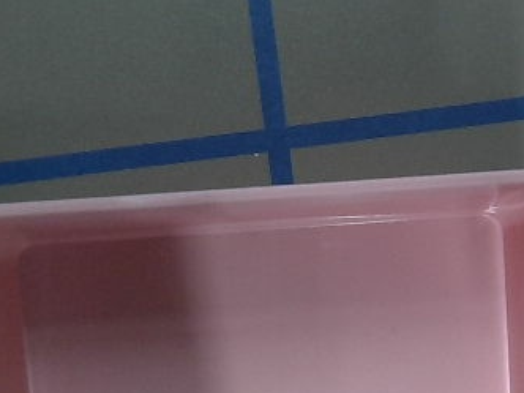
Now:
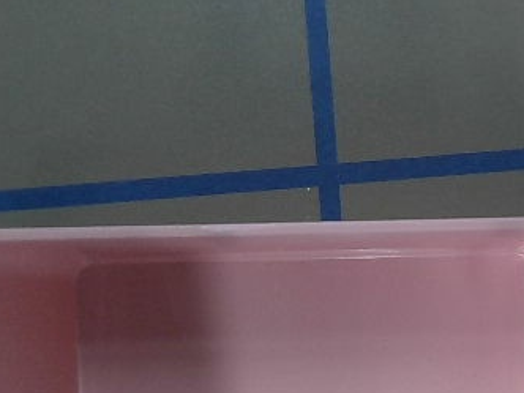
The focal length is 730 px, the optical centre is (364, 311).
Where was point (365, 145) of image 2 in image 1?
[315, 106]
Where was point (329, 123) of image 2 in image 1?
[275, 84]
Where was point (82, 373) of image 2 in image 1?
[30, 360]
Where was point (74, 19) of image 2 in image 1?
out of view
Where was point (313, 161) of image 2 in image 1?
[260, 125]
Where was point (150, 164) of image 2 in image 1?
[88, 137]
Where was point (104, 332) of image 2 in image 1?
[50, 316]
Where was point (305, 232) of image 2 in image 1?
[232, 200]
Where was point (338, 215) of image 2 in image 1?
[290, 180]
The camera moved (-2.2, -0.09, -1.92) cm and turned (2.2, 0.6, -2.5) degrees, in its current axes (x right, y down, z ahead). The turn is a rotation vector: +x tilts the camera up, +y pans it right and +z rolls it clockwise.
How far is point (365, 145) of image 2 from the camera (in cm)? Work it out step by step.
Match in image 1: (315, 106)
Lens distortion: small
Without the rotation = (315, 106) rotated by (-2.2, -0.6, 2.5) degrees = (316, 134)
Disparity in x = 316 - 365 = -49 px
Pixels from centre = 316 - 364 = -48 px
Depth = (focal length * move right - pixels from centre * move ahead) / disparity = (730 * (-2.2) - (-48) * (-1.92)) / (-49) = (-1606 - 92.16) / (-49) = -1698.16 / (-49) = 34.7 cm
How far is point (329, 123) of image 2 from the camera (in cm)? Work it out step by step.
Match in image 1: (275, 84)
Lens distortion: small
Without the rotation = (275, 84) rotated by (-2.2, -0.6, 2.5) degrees = (278, 110)
Disparity in x = 278 - 329 = -51 px
Pixels from centre = 278 - 364 = -86 px
Depth = (focal length * move right - pixels from centre * move ahead) / disparity = (730 * (-2.2) - (-86) * (-1.92)) / (-51) = (-1606 - 165.12) / (-51) = -1771.12 / (-51) = 34.7 cm
